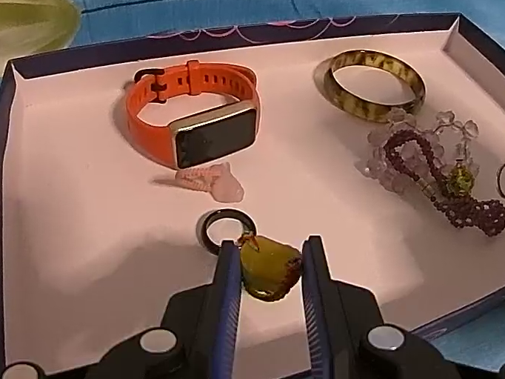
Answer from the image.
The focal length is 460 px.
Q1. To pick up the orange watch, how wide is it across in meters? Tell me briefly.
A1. 0.061 m or so.

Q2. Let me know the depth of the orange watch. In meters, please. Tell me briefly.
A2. Around 0.198 m.

